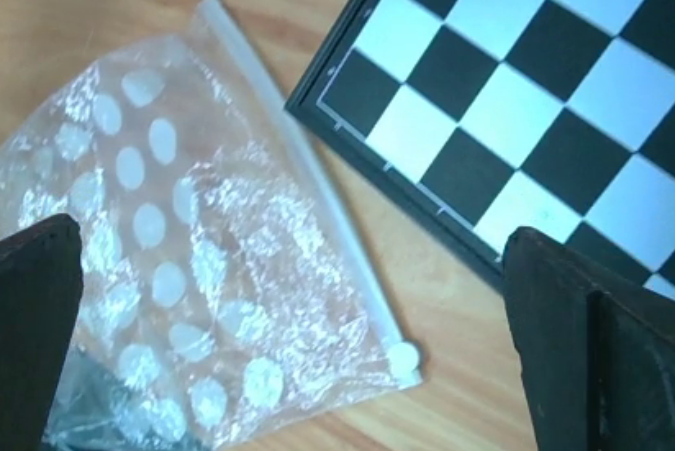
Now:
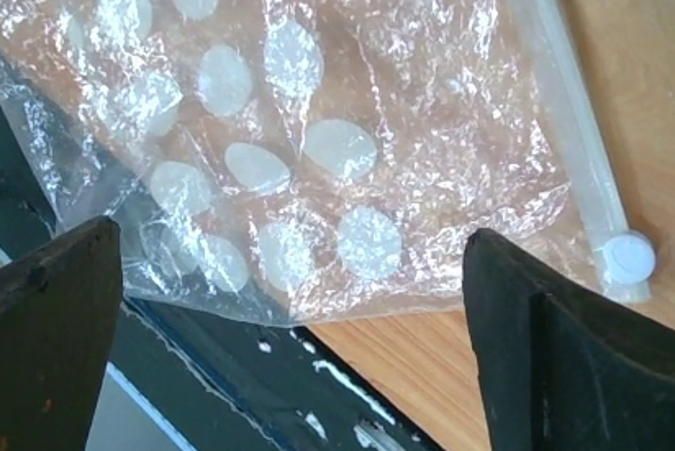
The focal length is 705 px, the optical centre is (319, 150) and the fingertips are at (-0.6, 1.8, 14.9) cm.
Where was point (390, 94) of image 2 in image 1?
[264, 279]
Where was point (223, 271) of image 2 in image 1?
[169, 424]
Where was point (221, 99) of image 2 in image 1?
[166, 296]
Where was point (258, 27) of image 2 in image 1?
[188, 247]
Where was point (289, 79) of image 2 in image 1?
[207, 277]
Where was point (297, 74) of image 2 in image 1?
[212, 273]
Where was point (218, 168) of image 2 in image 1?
[164, 345]
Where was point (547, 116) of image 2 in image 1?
[352, 281]
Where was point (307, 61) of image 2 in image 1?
[217, 264]
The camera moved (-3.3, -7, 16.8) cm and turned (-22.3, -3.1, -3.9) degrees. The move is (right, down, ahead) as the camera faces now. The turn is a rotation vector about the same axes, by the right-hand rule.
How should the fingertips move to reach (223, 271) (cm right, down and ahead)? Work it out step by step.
In image 1: (169, 424)
Lens distortion: small
Without the rotation = (169, 424) rotated by (22.3, 3.1, 3.9) degrees = (209, 127)
Parallax in y = 127 - 271 = -144 px
Pixels from centre = 127 - 150 = -23 px
Depth = (focal length * move down - pixels from centre * move ahead) / parallax = (705 * (-7) - (-23) * 16.8) / (-144) = (-4935 - (-386.4)) / (-144) = -4548.6 / (-144) = 31.6 cm
Right of the camera = (x - centre x) * depth / focal length = (223 - 319) * 31.6 / 705 = -4.3 cm
Down from the camera = (y - centre y) * depth / focal length = (271 - 150) * 31.6 / 705 = 5.4 cm
From the fingertips = (right, down, depth) - fingertips = (-4.3, 5.4, 31.6) - (-0.6, 1.8, 14.9) = (-3.7, 3.6, 16.7) cm
Would the fingertips close on that exact spot? no
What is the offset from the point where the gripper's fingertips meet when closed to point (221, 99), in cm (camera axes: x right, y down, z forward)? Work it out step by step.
In image 1: (166, 296)
Lens distortion: small
Without the rotation = (166, 296) rotated by (22.3, 3.1, 3.9) degrees = (206, 9)
Parallax in y = 9 - 99 = -90 px
Pixels from centre = 9 - 150 = -141 px
Depth = (focal length * move down - pixels from centre * move ahead) / parallax = (705 * (-7) - (-141) * 16.8) / (-90) = (-4935 - (-2368.8)) / (-90) = -2566.2 / (-90) = 28.5 cm
Right of the camera = (x - centre x) * depth / focal length = (221 - 319) * 28.5 / 705 = -4.0 cm
Down from the camera = (y - centre y) * depth / focal length = (99 - 150) * 28.5 / 705 = -2.1 cm
From the fingertips = (right, down, depth) - fingertips = (-4.0, -2.1, 28.5) - (-0.6, 1.8, 14.9) = (-3.4, -3.9, 13.6) cm
Would the fingertips close on that exact spot? no
